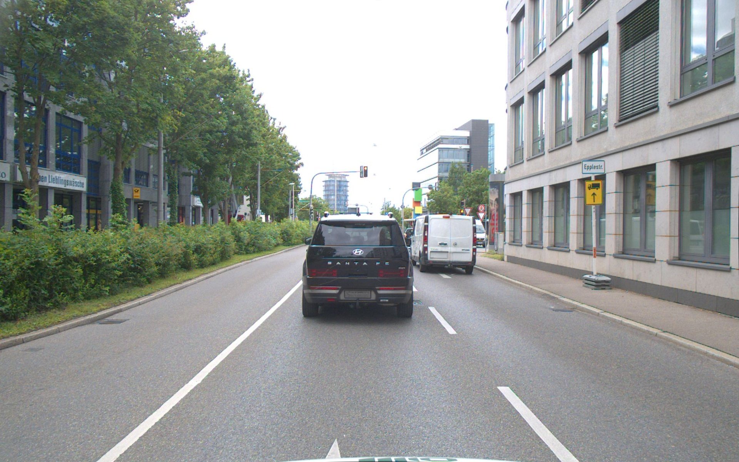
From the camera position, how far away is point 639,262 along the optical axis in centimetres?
1430

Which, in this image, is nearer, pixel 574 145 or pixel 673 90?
pixel 673 90

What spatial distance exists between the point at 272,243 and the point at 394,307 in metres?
26.9

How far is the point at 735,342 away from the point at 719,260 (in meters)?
3.70

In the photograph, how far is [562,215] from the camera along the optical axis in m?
20.8

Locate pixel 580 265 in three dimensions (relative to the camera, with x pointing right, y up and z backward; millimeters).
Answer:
(5965, -1050, -18087)

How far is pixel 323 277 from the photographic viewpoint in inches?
375

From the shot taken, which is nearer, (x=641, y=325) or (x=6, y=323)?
(x=6, y=323)

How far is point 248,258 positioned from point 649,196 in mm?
16989

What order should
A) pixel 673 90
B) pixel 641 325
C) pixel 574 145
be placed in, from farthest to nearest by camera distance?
1. pixel 574 145
2. pixel 673 90
3. pixel 641 325

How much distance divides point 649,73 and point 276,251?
25.9 meters

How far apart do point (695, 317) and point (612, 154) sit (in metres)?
6.15

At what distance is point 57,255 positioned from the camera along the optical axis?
10.8 m

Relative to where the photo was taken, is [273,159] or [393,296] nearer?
[393,296]

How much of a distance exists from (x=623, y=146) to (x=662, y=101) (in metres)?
2.08

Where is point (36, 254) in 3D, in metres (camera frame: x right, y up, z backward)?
(-5.32, -0.41, -9.75)

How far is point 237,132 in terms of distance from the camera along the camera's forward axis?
141 ft

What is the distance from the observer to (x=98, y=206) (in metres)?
42.5

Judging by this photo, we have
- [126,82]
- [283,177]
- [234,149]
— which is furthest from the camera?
[283,177]

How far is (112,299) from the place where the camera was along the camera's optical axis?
12622mm

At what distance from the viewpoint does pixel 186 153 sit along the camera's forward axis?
4138cm

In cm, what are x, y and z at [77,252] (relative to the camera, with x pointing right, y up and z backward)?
(-536, -43, -1118)

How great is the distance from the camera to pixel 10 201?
88.3 ft
